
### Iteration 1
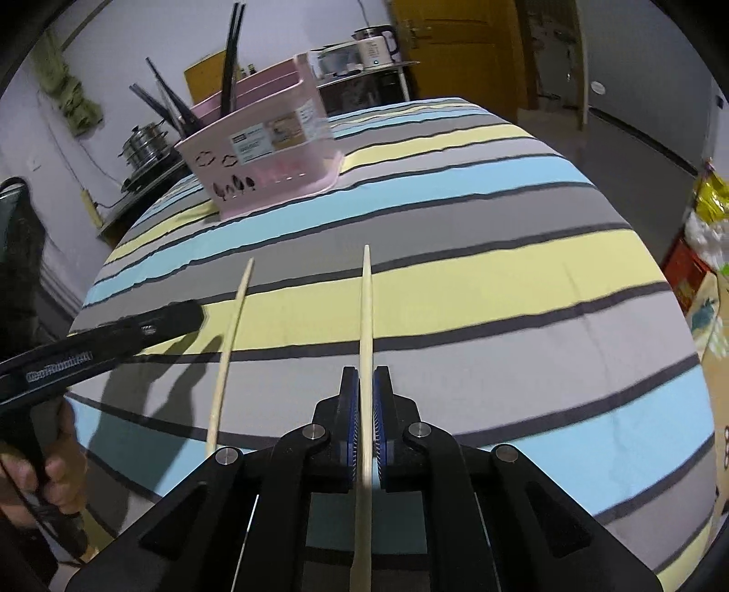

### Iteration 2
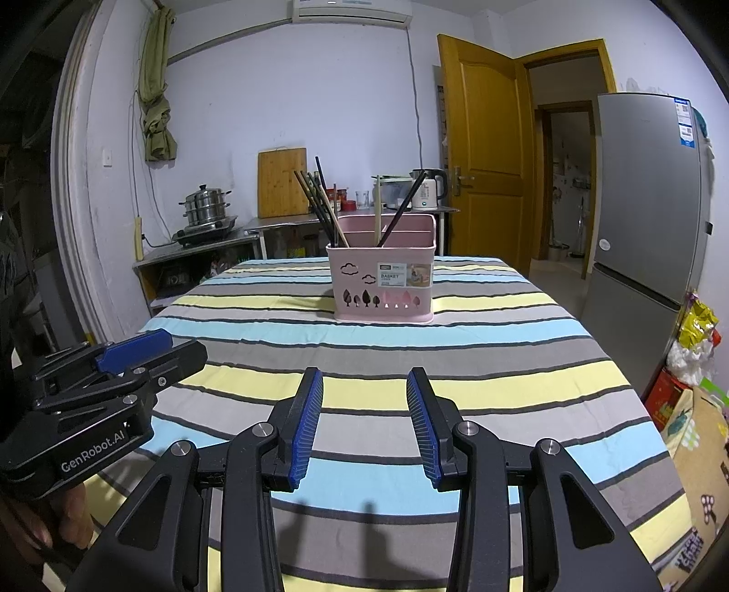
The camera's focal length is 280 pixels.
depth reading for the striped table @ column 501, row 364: 28.2 centimeters
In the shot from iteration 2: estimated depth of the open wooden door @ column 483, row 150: 149.8 centimeters
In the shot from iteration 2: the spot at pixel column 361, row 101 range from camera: 151.2 centimeters
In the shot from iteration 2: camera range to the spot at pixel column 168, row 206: 143.1 centimeters
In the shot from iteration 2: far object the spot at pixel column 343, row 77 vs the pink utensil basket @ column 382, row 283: the spot at pixel column 343, row 77
